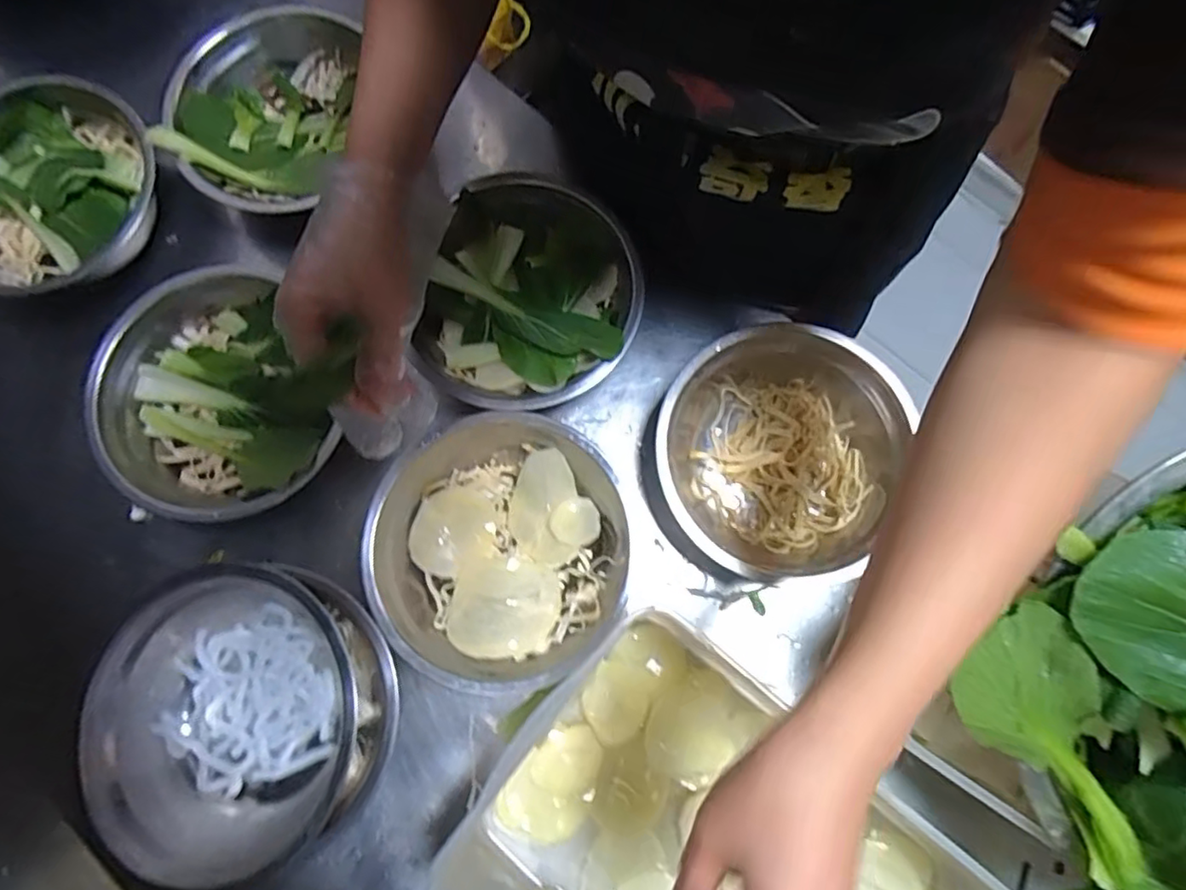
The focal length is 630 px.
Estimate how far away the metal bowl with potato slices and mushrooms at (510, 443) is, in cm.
47.3
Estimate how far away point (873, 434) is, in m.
0.471
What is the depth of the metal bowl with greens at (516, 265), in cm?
51.0
